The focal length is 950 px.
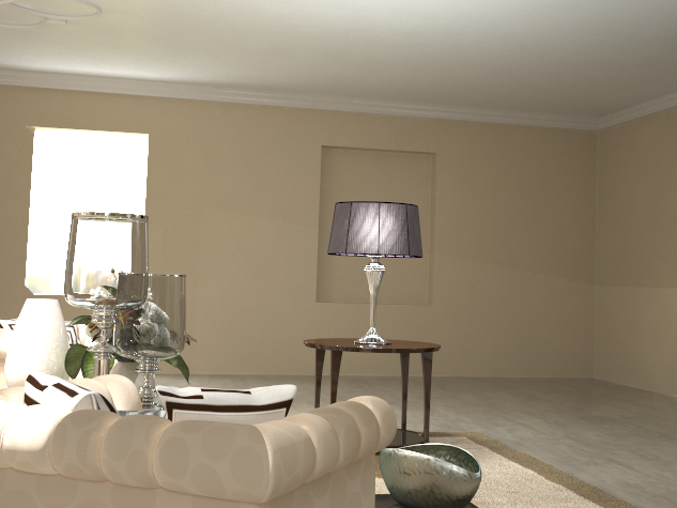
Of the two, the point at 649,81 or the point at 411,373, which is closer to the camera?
the point at 649,81

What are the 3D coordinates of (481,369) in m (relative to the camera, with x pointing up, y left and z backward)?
(-1.01, -1.25, -8.32)

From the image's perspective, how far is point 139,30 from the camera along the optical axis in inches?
240

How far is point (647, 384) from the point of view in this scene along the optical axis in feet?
25.1

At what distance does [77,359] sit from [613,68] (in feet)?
14.7

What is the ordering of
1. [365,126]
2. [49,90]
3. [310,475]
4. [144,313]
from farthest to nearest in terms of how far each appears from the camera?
[365,126] > [49,90] > [144,313] > [310,475]

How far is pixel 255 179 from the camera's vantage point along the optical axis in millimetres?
7932

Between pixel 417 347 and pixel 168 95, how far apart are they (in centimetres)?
410

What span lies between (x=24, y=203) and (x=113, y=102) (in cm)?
108

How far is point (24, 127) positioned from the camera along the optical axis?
24.8 feet

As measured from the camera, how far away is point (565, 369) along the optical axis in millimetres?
8482

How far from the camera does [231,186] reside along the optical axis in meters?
7.89

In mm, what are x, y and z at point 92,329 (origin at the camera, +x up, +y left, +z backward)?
(-274, 892, -3475)

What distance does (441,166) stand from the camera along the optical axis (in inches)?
326

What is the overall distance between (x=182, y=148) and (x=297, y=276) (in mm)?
1436

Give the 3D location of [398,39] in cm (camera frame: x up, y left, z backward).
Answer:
(139, -39, -603)

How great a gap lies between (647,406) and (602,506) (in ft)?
10.8

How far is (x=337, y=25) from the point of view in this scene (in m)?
5.76

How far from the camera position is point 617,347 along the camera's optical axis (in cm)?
814

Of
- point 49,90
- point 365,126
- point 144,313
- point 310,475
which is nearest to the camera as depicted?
point 310,475

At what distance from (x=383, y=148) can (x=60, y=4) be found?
335 cm

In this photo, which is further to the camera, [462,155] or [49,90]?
[462,155]

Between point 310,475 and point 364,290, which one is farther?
point 364,290
